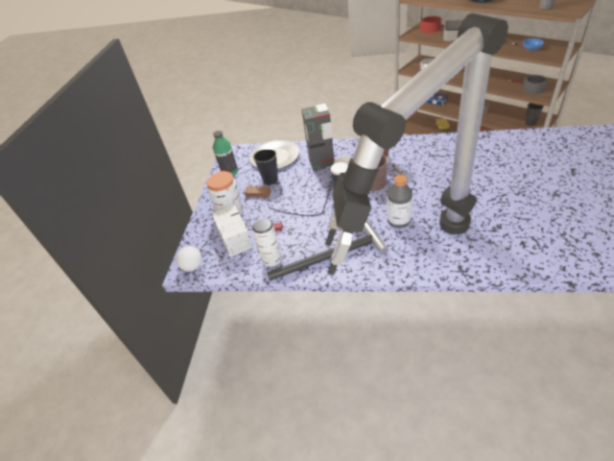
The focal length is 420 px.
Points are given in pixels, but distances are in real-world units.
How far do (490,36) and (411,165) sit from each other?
62.0 centimetres

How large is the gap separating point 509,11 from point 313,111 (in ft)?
3.67

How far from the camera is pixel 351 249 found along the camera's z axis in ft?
3.67

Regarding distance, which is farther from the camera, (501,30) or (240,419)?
(240,419)

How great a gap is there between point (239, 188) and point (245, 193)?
57 mm

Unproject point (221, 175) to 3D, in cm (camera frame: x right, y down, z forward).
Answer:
(-25.1, -16.1, 123.7)

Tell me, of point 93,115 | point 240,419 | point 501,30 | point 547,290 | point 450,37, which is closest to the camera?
point 501,30

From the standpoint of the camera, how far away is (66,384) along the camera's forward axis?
5.986 feet

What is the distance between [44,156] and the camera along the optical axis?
1037mm

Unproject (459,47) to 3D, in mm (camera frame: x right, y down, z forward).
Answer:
(270, -324, 751)

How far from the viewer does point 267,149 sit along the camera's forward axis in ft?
4.46

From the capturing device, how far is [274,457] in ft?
4.96

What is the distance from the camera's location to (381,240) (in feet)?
3.66

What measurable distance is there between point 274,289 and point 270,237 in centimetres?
14.3

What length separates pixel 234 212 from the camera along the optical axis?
120.0 centimetres

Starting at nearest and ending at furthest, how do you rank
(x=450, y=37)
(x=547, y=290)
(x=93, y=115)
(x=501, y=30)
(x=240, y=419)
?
1. (x=501, y=30)
2. (x=547, y=290)
3. (x=93, y=115)
4. (x=240, y=419)
5. (x=450, y=37)

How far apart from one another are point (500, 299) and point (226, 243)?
130.6 cm

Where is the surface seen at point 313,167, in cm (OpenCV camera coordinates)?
(2.1, -20.7, 139.4)

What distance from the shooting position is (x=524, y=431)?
1467mm

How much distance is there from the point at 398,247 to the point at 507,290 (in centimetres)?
27.9

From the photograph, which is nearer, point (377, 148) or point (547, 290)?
point (377, 148)

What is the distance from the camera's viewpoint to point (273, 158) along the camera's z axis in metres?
1.32
